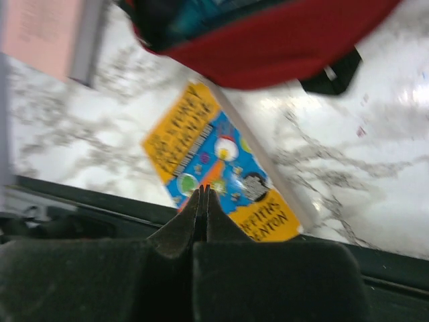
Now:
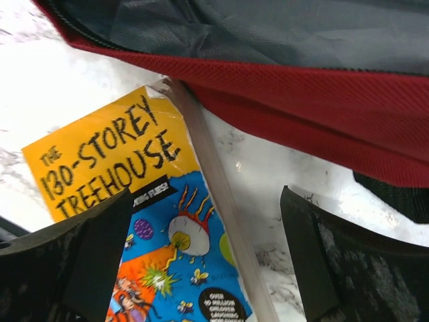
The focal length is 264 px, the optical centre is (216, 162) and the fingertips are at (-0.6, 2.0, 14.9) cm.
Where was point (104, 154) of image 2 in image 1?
[179, 125]
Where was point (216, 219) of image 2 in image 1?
[236, 131]
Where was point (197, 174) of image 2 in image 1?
[222, 113]
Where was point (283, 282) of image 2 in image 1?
[292, 170]
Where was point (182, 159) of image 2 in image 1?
[214, 109]
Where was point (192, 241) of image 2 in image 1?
[229, 151]
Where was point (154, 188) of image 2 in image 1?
[205, 132]
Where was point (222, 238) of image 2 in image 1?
[240, 140]
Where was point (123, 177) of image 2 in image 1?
[190, 133]
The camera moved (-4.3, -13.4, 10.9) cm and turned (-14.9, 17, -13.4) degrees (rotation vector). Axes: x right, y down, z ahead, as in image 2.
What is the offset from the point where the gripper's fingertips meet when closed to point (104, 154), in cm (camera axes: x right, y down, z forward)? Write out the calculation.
Match in image 1: (179, 125)
Lens distortion: small
With the camera's turn undone = (179, 125) rotated by (14.9, -17, 13.4) degrees = (107, 24)
Parallax in y = 24 - 154 = -130 px
Pixels from centre = 24 - 162 = -138 px
Depth = (focal length * move down - pixels from centre * move ahead) / parallax = (264 * (-13.4) - (-138) * 10.9) / (-130) = (-3537.6 - (-1504.2)) / (-130) = -2033.4 / (-130) = 15.6 cm
Right of the camera = (x - centre x) * depth / focal length = (104 - 216) * 15.6 / 264 = -6.6 cm
Down from the camera = (y - centre y) * depth / focal length = (154 - 162) * 15.6 / 264 = -0.5 cm
Offset = (right, down, depth) - fingertips = (-6.6, -0.5, 15.6) - (-0.6, 2.0, 14.9) = (-6.0, -2.5, 0.7) cm
Between the fingers? no
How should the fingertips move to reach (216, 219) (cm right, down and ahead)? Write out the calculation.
Match in image 1: (236, 131)
Lens distortion: small
With the camera's turn undone = (236, 131) rotated by (14.9, -17, 13.4) degrees = (172, 53)
Parallax in y = 53 - 219 = -166 px
Pixels from centre = 53 - 162 = -109 px
Depth = (focal length * move down - pixels from centre * move ahead) / parallax = (264 * (-13.4) - (-109) * 10.9) / (-166) = (-3537.6 - (-1188.1)) / (-166) = -2349.5 / (-166) = 14.2 cm
Right of the camera = (x - centre x) * depth / focal length = (216 - 216) * 14.2 / 264 = 0.0 cm
Down from the camera = (y - centre y) * depth / focal length = (219 - 162) * 14.2 / 264 = 3.1 cm
Offset = (right, down, depth) - fingertips = (0.0, 3.1, 14.2) - (-0.6, 2.0, 14.9) = (0.6, 1.1, -0.7) cm
Between the fingers? yes
